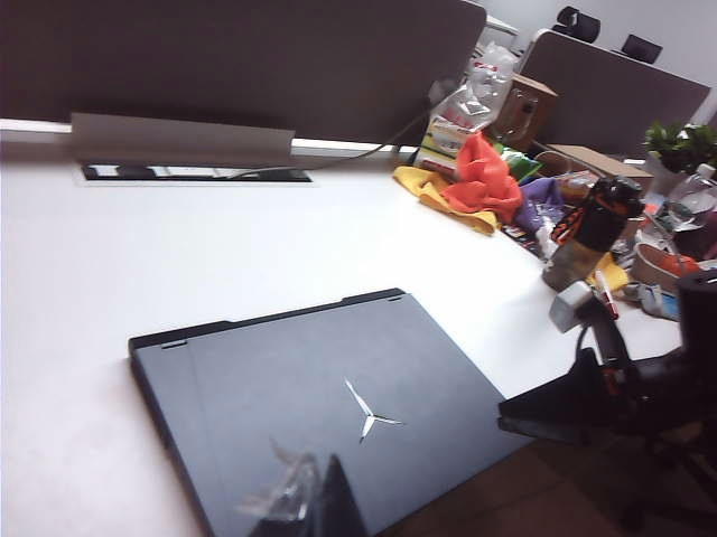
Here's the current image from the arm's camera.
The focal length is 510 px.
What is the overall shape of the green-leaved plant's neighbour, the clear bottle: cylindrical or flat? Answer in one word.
Cylindrical
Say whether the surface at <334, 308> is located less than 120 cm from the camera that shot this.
Yes.
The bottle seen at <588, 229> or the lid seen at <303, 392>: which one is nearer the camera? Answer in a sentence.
That's the lid.
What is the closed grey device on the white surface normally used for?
Computing tasks
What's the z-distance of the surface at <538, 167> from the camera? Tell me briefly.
116 cm, roughly.
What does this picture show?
A closed grey laptop lies on a white desk, with a dark robotic gripper at the right and a clutter of colourful cloths, bottles and boxes behind it.
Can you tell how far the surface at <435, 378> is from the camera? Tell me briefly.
59 cm or so.
